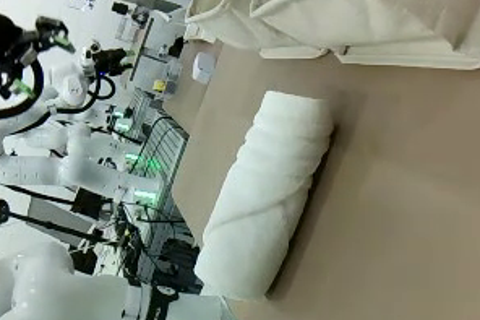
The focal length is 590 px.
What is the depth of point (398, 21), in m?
0.37
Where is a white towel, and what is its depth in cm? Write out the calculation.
Location: (263, 195)
Opposite edges: (224, 297), (301, 98)
Size in pixels = sqrt((301 - 224)^2 + (297 - 98)^2) = 213 px
Physical size: about 21.1 cm
Distance = focal length * physical size / size in pixels = 590 * 21.1 / 213 = 58.4 cm
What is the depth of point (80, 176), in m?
2.18
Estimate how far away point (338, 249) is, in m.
0.51
